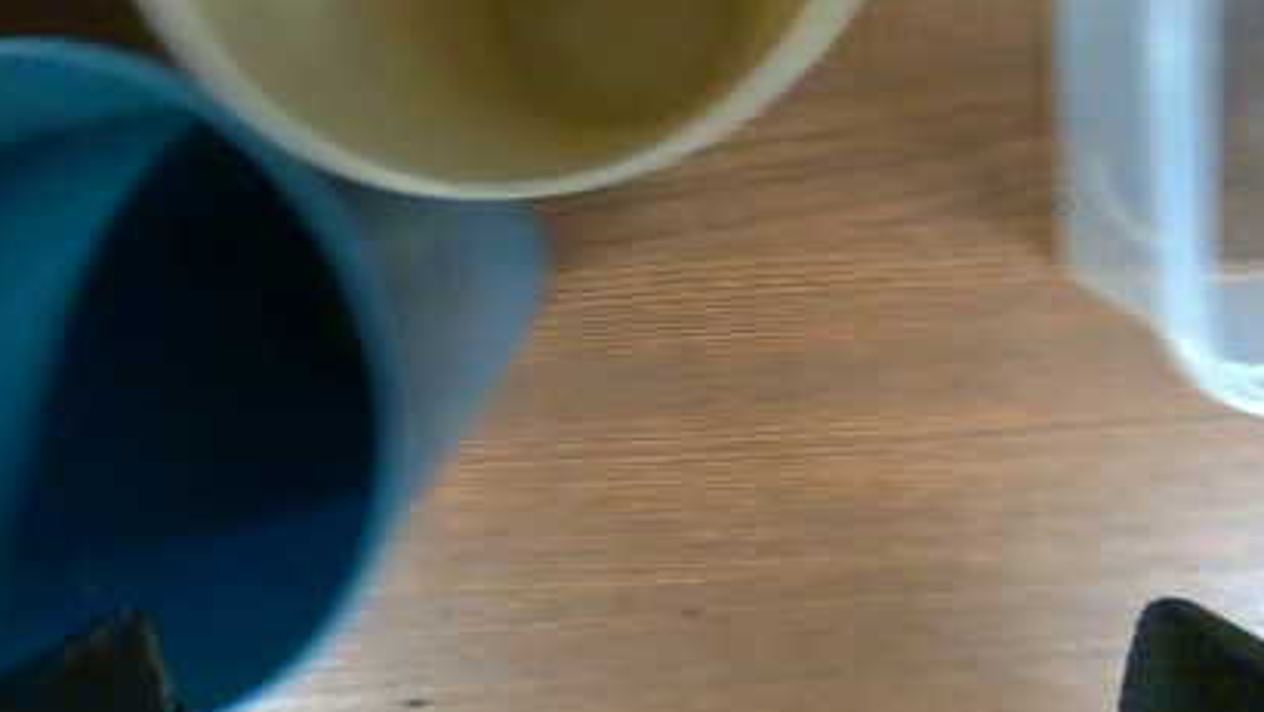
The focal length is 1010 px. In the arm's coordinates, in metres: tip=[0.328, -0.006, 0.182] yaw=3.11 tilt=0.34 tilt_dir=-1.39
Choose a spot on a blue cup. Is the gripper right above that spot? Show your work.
Blue cup: pixel (106, 359)
Spot straight below the gripper: (708, 340)
Error right in the picture ≈ -0.118 m
Error up in the picture ≈ 0.008 m
Picture right, in the arm's axes = (cos(yaw), sin(yaw)) = (cos(3.11), sin(3.11)) = (-1.000, 0.032)
Picture up, in the arm's axes = (-sin(yaw), cos(yaw)) = (-0.032, -1.000)
Move = error right × picture right + error up × picture up = -0.118 × (-1.000, 0.032) + 0.008 × (-0.032, -1.000) = (0.118, -0.012) m
Target = tip + move = (0.328, -0.006) + (0.118, -0.012) = (0.446, -0.018) m
Length of the move = √(0.118² + (-0.012)²) = 0.119 m
Lined up (within 0.02 m)? 0.119 ≥ 0.02, so no
